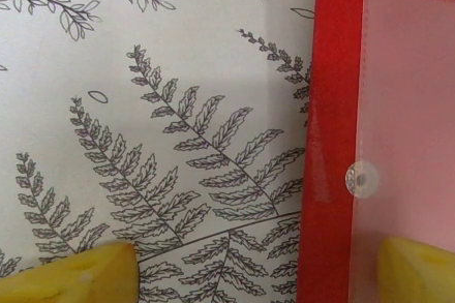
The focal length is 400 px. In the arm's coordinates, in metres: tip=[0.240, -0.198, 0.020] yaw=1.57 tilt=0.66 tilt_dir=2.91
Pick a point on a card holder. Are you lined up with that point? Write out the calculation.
Card holder: at (454, 145)
Spot straight below the gripper: (253, 256)
Gap right in the picture ≈ 0.052 m
Gap up in the picture ≈ 0.027 m
Picture right, in the arm's axes = (cos(yaw), sin(yaw)) = (cos(1.57), sin(1.57)) = (0.001, 1.000)
Picture up, in the arm's axes = (-sin(yaw), cos(yaw)) = (-1.000, 0.001)
Move = gap right × picture right + gap up × picture up = 0.052 × (0.001, 1.000) + 0.027 × (-1.000, 0.001) = (-0.027, 0.052) m
Target = tip + move = (0.240, -0.198) + (-0.027, 0.052) = (0.213, -0.146) m
Length of the move = √((-0.027)² + 0.052²) = 0.059 m
Lined up (within 0.02 m)? 0.059 ≥ 0.02, so no
